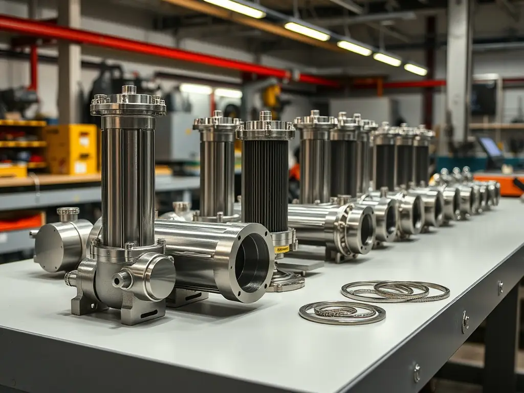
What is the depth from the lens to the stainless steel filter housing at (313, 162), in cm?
175.2
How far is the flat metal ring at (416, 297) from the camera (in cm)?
117.8
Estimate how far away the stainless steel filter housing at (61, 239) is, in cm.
134.9
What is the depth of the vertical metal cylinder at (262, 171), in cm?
130.0
